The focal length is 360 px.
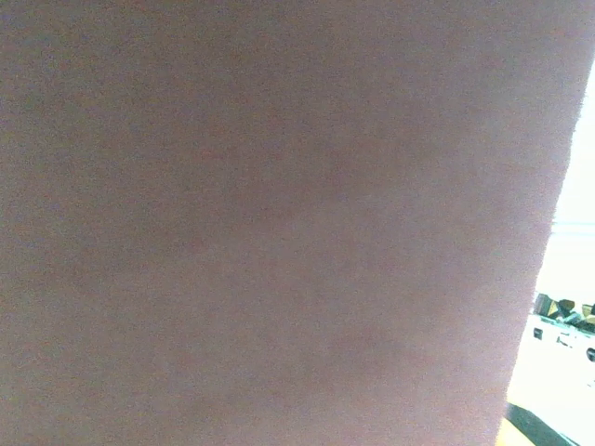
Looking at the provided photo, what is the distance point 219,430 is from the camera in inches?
1.93
